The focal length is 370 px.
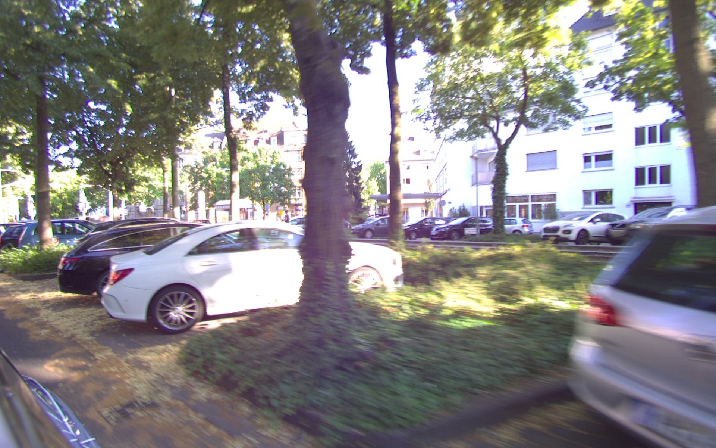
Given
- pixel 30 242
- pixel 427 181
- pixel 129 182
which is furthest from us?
pixel 427 181

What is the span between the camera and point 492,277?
5.27 m

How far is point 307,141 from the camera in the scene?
3654 mm

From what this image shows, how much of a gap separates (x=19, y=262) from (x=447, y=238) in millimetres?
11256

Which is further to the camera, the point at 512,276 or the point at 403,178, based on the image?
the point at 403,178

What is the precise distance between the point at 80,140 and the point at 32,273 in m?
13.4

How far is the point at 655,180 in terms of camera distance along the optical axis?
84.4 ft

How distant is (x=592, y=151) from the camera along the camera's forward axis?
2803cm

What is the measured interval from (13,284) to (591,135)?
33.2 meters

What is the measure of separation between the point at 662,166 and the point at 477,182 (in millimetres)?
17095

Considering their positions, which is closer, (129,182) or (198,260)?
(198,260)

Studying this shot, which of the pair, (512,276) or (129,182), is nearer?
(512,276)

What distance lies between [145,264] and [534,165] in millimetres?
31886

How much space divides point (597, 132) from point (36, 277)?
33.0 meters

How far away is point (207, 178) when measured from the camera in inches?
2570

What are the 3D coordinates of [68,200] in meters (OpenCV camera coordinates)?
(-44.80, -3.37, 58.69)

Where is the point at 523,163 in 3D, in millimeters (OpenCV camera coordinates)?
(14377, -4864, 31320)

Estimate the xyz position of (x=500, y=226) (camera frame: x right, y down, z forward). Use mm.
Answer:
(7341, 197, 18494)

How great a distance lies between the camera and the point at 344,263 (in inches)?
223

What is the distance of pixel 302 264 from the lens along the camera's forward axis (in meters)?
5.42

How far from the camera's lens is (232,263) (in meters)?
5.13

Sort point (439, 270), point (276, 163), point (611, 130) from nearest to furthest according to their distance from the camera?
1. point (439, 270)
2. point (611, 130)
3. point (276, 163)

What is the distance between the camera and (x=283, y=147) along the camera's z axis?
77199mm
